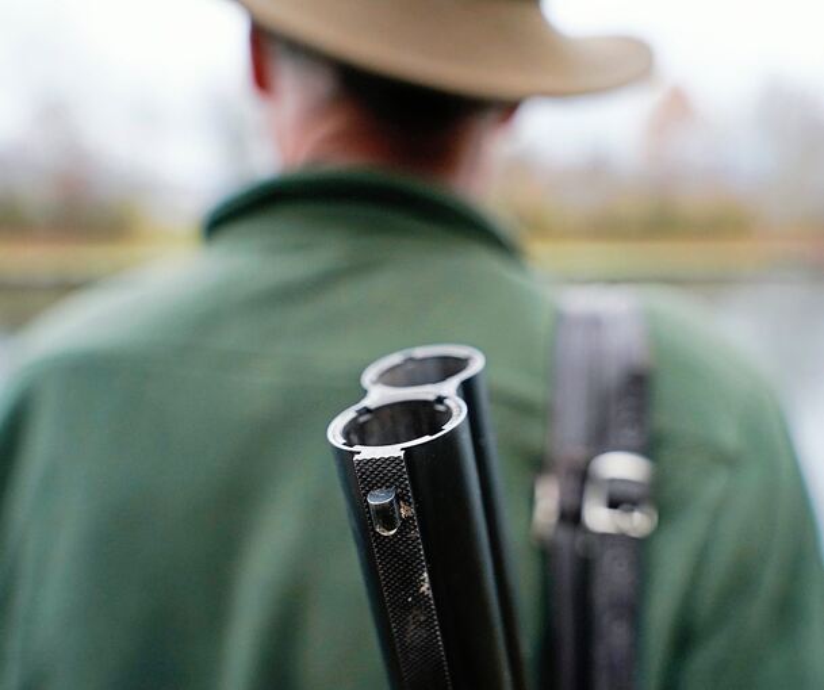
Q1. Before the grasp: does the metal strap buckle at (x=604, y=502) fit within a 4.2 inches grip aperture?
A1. Yep.

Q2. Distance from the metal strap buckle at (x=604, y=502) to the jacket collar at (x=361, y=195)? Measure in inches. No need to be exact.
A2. 10 inches.

